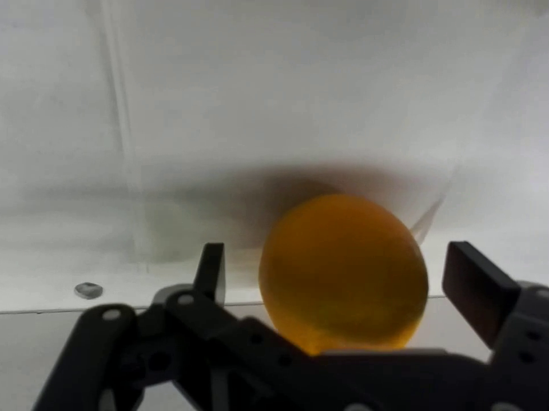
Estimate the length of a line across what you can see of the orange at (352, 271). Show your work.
Actual span ~ 6.1 cm
Opposite edges: (259, 278), (425, 267)
Span in the image = sqrt((425 - 259)**2 + (278 - 267)**2) = 166 px
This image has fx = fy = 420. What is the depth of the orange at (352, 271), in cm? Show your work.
Depth = focal length * actual span / span in the image = 420 * 6.1 / 166 = 15.4 cm
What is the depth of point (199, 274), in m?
0.131
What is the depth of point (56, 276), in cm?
18.8
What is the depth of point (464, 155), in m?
0.165
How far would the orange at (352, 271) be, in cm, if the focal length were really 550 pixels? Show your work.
Depth = focal length * actual span / span in the image = 550 * 6.1 / 166 = 20.2 cm
